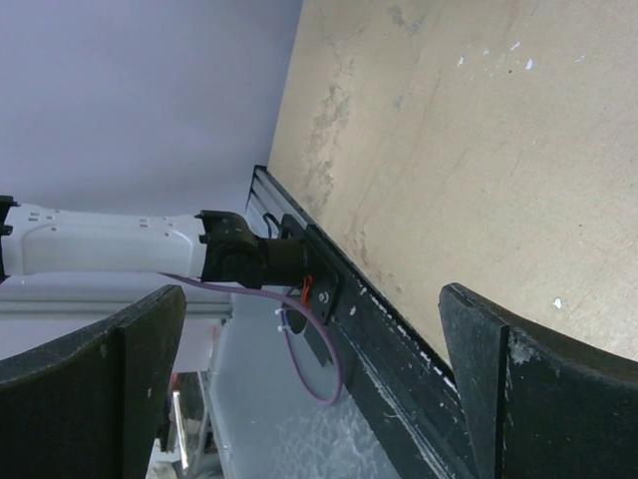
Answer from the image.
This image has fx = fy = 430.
### Please determine how far apart the point at [393, 382] and the point at [130, 377] are. Measure in cm.
Estimated: 33.7 centimeters.

### Please determine how far apart the point at [603, 189] and the point at [397, 112] are. Measure in cm.
Estimated: 22.7 centimeters.

### Please determine how far apart the point at [568, 400] and the point at [107, 157] are. Measure in cm.
Estimated: 76.6 centimeters.

### Compare the depth of the point at [568, 400] and the point at [603, 189]; which is closer to the camera?
Going with the point at [568, 400].

### Estimate depth: the point at [397, 112]. Measure in cm.
43.5 centimeters.

### Depth reading at the point at [130, 377] in cm?
It's 10.4 centimeters away.

### Is the point at [393, 382] further back in the scene than the point at [67, 105]? (yes/no)
no

